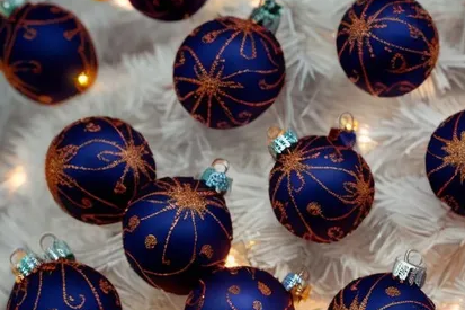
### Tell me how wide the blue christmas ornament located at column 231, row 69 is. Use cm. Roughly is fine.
6 centimeters.

